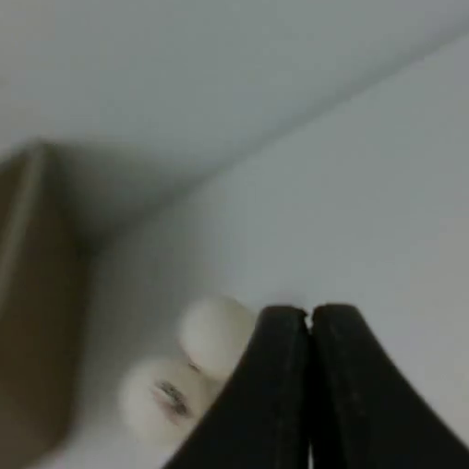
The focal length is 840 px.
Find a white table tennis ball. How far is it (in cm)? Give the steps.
Pixel: (219, 319)
Edges: (196, 365), (232, 298)
Span in pixels = sqrt((232 - 196)**2 + (365 - 298)**2) = 76 px
Real span ~ 3.8 cm
Distance = focal length * real span / span in pixels = 840 * 3.8 / 76 = 42.0 cm
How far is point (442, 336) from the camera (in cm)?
37.9
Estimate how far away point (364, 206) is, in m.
0.49
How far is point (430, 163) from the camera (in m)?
0.49
